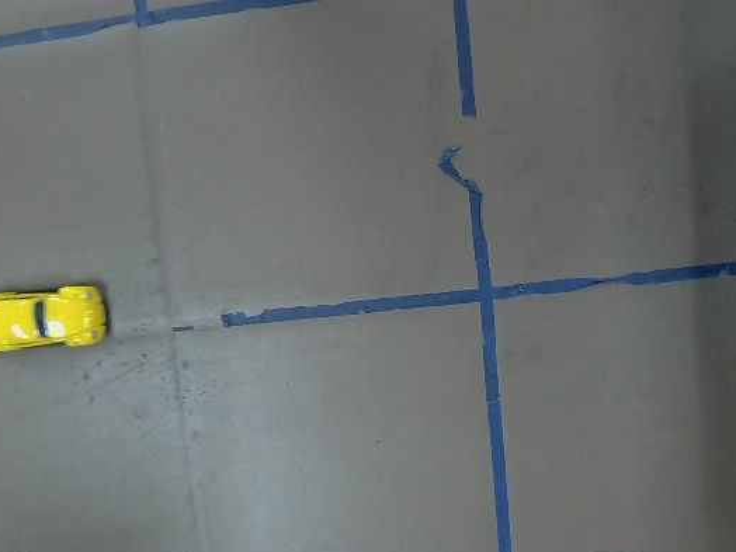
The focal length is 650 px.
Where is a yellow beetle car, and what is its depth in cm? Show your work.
Pixel: (10, 322)
Opposite edges: (36, 292), (40, 344)
Size in pixels = √((40 − 36)² + (344 − 292)²) = 52 px
True size ≈ 4.1 cm
Distance = focal length × true size ÷ size in pixels = 650 × 4.1 ÷ 52 = 51.2 cm
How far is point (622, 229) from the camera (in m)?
0.490
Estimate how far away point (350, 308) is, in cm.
51.3
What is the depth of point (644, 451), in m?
0.506
